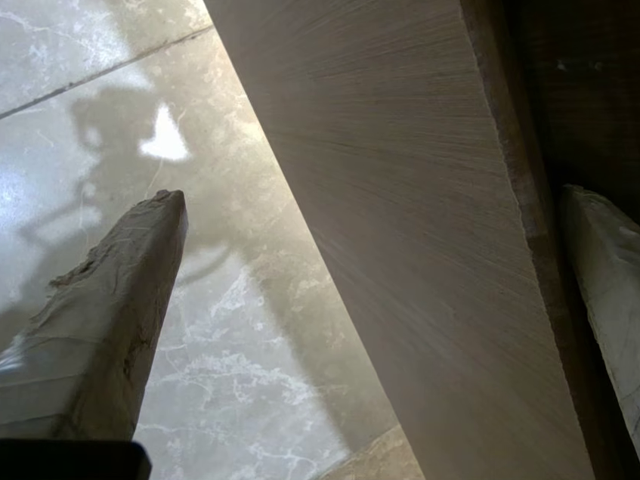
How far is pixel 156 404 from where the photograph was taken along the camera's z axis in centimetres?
53.4

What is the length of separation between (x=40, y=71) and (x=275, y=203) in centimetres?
23.2

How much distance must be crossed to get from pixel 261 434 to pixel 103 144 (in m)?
0.355

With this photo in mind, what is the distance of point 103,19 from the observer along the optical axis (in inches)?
16.40

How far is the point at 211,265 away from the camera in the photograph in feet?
1.624

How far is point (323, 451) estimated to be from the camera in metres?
0.587

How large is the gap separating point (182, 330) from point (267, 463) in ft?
0.649

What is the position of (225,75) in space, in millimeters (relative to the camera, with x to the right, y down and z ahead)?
(-86, -150, 447)

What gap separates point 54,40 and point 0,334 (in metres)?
0.283

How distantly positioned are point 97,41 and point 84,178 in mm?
120

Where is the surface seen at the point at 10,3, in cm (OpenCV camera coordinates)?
(-25.3, -19.4, 40.3)

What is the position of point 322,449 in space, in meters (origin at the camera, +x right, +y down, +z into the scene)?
(0.003, 0.250, 0.586)

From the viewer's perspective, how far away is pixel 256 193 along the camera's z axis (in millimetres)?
479

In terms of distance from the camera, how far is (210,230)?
19.04 inches

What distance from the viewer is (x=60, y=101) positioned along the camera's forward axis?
1.406 feet

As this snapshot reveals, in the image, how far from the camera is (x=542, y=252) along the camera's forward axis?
0.113 metres

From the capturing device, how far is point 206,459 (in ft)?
1.844

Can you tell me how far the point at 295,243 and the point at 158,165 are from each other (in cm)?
15.2
